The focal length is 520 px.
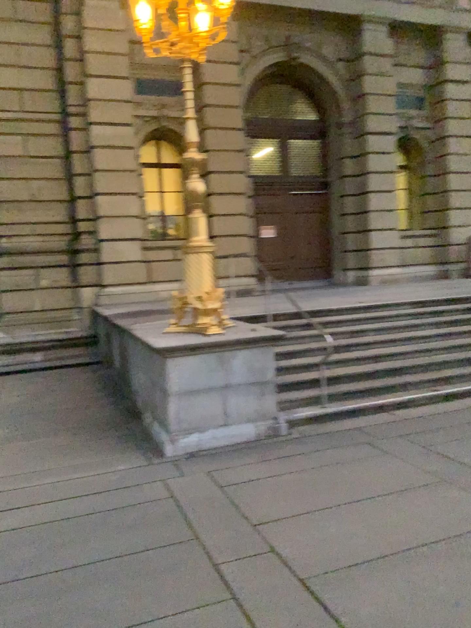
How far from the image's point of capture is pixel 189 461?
196 inches

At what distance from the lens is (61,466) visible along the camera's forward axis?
497 centimetres

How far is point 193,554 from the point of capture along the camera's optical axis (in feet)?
11.0

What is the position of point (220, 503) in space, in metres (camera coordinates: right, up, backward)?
(-0.11, -1.53, -4.07)

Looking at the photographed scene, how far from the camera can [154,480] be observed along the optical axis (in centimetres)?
457

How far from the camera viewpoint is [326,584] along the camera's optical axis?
2.95 meters

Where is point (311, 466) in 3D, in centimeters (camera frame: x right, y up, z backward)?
(69, -143, -469)

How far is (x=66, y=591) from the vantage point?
3016mm

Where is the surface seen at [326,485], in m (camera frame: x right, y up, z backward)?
(0.75, -1.46, -4.27)

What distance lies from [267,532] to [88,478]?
189cm

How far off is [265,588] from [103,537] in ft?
4.18

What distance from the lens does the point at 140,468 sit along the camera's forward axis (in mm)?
4863

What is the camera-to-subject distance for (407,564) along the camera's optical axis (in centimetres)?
309

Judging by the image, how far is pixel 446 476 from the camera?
4266 millimetres
